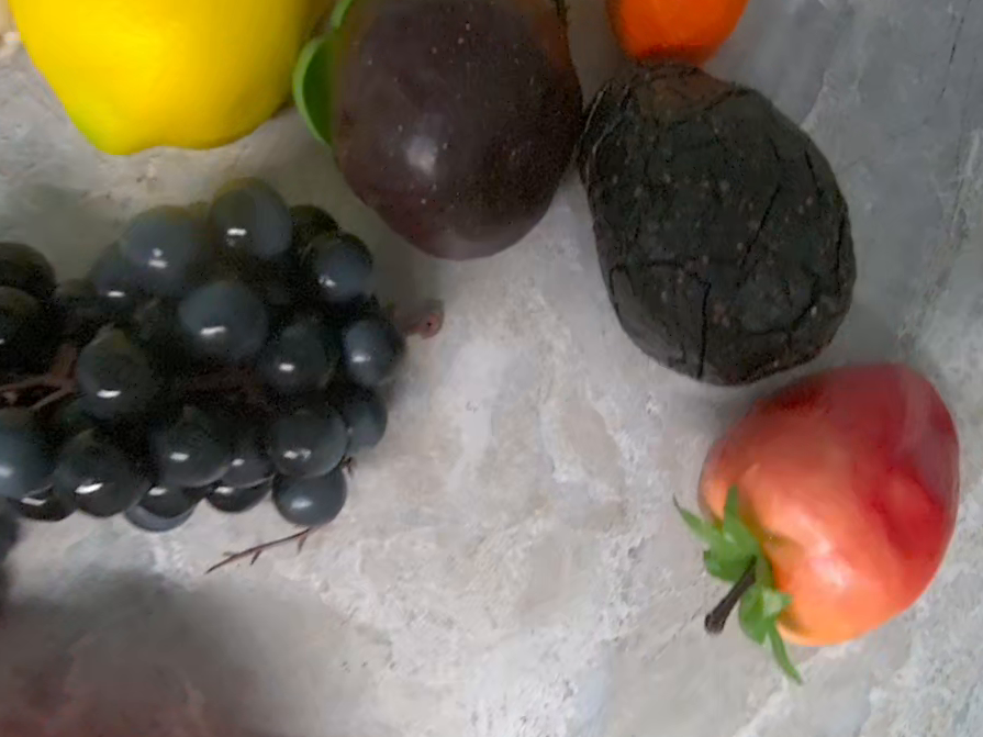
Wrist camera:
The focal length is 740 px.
(1) Estimate the camera's range to the toy fruit @ (831, 477). Measure in centimetres. Just the number.
Solution: 16.7
(2) In the real world, how wide is the toy fruit @ (831, 477)? Measure in centimetres. Just the number.
Solution: 6.8
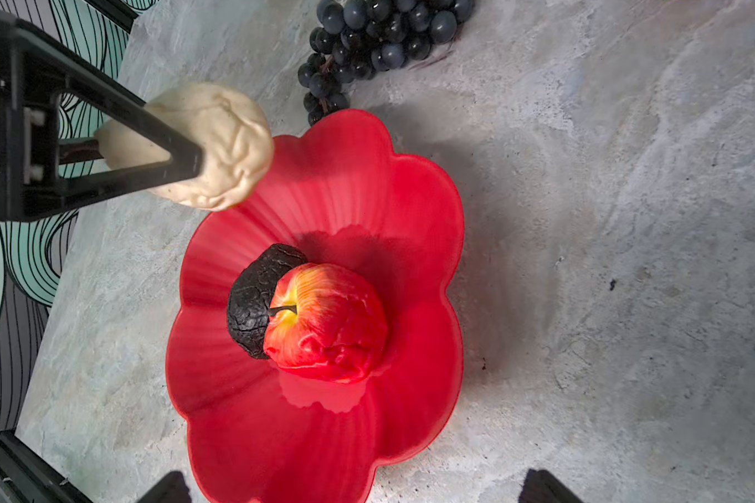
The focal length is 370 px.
(3) Estimate the camera's range to the red apple @ (325, 334). Measure in centimetres. Just the number.
Solution: 20.6
(4) In the real world, how wide is the red apple @ (325, 334)? Measure in centimetres. Just the number.
Solution: 7.3
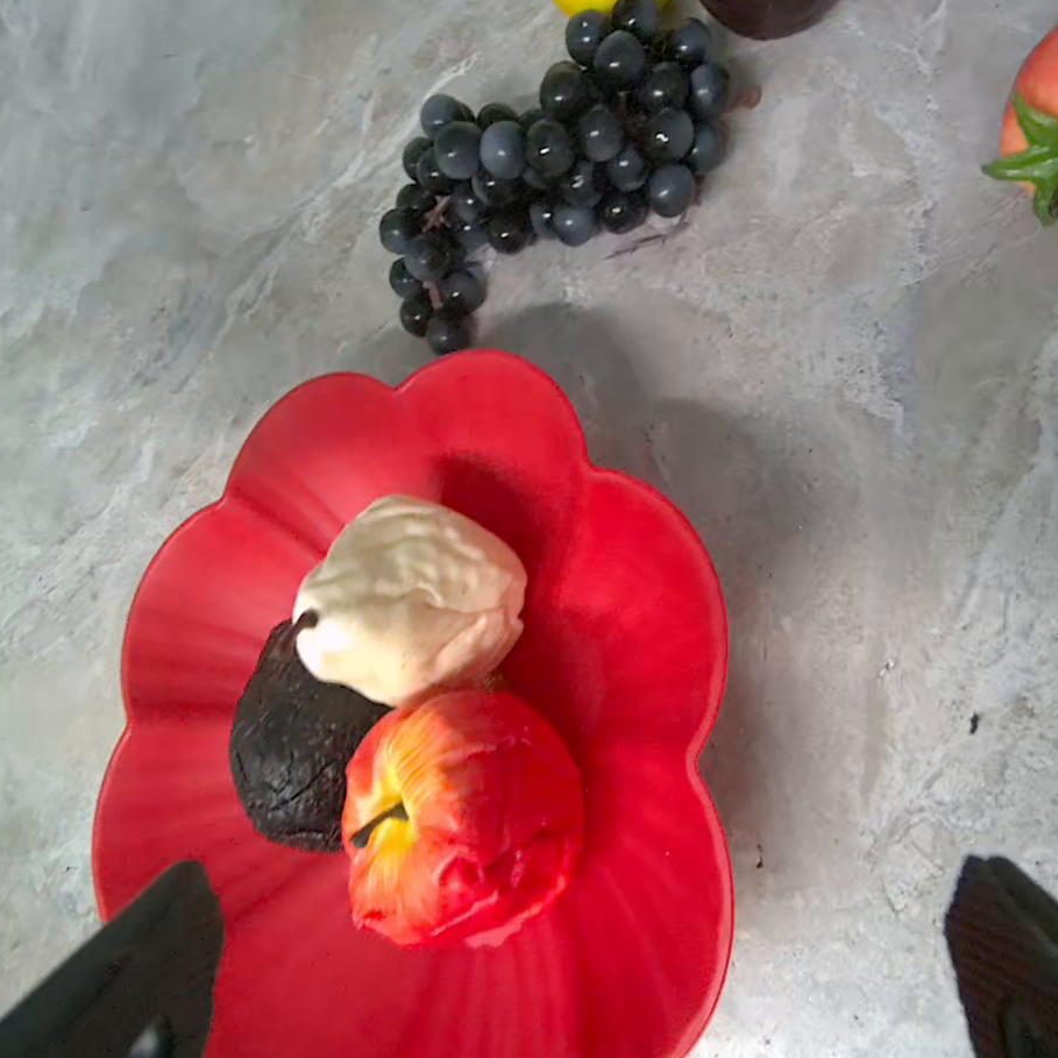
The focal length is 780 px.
(5) Estimate the camera's range to the red apple @ (461, 822). Measure in centimetres. Just the number.
Solution: 21.8
